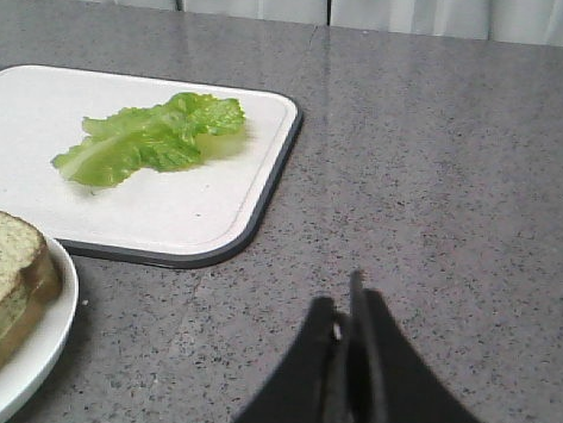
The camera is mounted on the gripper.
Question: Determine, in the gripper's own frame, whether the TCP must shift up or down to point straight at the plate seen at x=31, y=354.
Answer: down

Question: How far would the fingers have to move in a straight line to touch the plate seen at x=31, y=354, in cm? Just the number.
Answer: 26.6

